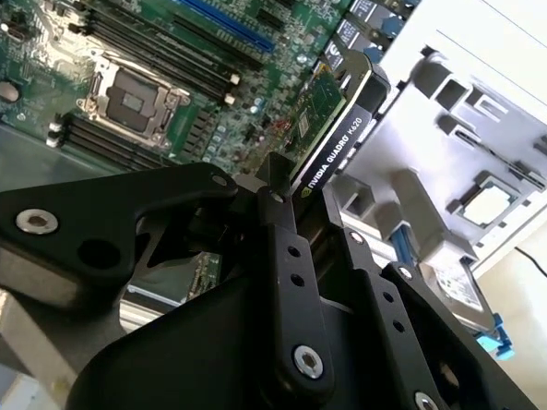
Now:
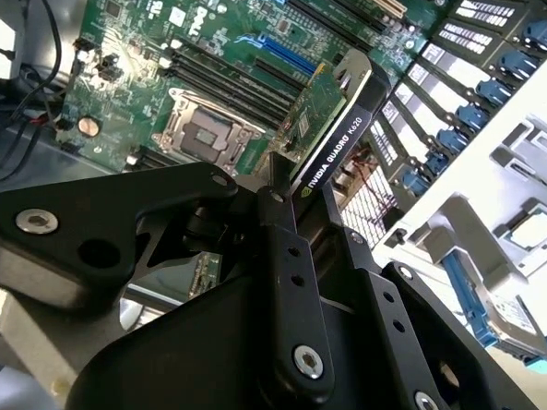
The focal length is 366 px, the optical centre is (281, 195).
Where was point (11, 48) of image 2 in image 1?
out of view
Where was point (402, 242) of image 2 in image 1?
hidden
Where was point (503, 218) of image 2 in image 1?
[456, 193]
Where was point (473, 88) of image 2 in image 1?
[379, 28]
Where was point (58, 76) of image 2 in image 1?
out of view
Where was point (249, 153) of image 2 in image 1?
[180, 121]
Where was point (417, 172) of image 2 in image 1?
hidden
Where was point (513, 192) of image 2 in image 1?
[463, 164]
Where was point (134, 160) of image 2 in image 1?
[57, 126]
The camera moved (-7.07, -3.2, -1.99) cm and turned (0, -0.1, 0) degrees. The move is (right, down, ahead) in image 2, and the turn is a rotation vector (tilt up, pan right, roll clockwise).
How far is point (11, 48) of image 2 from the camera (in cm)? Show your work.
Same point in image 1: out of view, so can't triangulate
Depth: about 26.9 cm
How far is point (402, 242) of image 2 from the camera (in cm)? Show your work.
Same point in image 1: hidden, so can't triangulate
Depth: about 27.5 cm
